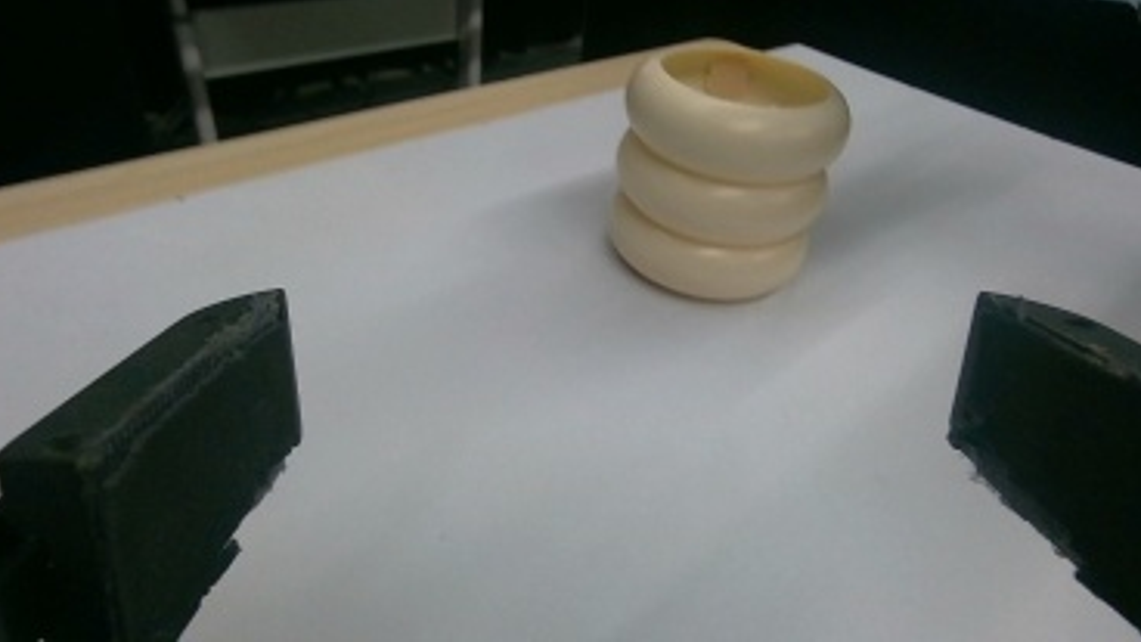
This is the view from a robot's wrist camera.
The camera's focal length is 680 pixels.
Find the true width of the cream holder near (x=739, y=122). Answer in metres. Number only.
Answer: 0.10
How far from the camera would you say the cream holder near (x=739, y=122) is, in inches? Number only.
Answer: 11
